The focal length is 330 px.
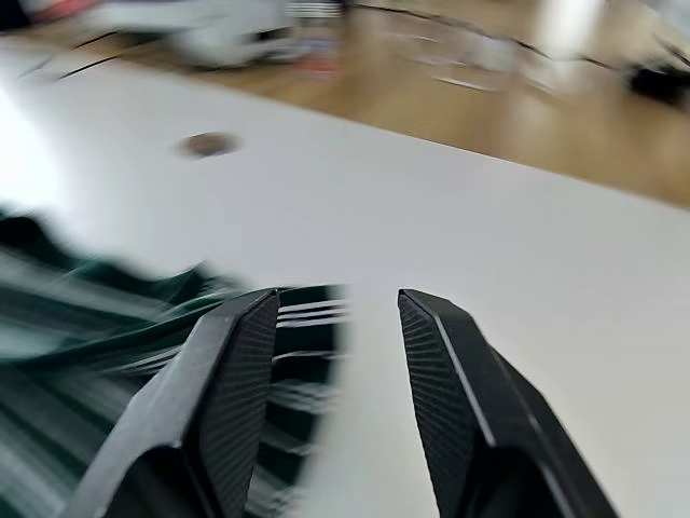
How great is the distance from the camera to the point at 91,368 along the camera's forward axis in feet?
0.482

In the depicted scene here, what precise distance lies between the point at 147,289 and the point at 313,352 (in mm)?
100

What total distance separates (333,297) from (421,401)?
11.0cm

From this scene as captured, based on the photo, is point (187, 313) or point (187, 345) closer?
point (187, 345)

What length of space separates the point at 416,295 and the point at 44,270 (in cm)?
21.2

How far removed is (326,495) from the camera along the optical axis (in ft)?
0.396

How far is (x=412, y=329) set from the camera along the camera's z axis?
0.088 meters

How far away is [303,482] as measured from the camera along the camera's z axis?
12.2cm

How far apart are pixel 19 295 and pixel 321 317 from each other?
162 millimetres

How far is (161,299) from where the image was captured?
0.571ft

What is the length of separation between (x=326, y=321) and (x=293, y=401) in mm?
45

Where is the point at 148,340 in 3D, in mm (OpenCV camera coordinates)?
(-93, 30, 156)

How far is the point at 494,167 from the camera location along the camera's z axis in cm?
31.7

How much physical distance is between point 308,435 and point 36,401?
0.116 metres

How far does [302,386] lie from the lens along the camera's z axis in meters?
0.147

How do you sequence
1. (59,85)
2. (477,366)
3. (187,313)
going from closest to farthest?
(477,366) → (187,313) → (59,85)

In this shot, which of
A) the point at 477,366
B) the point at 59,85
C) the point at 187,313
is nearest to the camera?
the point at 477,366

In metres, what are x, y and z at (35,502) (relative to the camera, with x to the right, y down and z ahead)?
(-0.109, 0.079, 0.112)

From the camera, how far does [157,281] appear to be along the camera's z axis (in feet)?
0.608

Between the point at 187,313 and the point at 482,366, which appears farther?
the point at 187,313

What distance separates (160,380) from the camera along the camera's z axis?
0.062 metres

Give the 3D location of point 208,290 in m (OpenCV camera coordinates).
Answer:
(-0.074, 0.007, 0.180)
